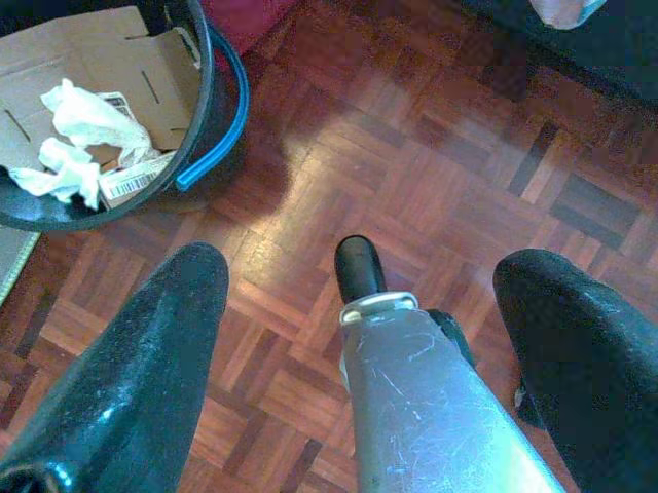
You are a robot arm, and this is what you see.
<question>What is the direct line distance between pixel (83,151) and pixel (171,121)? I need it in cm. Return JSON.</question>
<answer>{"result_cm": 12.2}</answer>
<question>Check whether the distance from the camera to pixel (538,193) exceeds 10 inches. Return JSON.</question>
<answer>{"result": true}</answer>
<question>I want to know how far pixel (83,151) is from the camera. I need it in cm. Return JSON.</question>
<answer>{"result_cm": 52.9}</answer>
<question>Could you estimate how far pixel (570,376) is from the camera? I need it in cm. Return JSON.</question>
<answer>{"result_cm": 7.4}</answer>
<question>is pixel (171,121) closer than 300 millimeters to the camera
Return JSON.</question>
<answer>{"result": false}</answer>
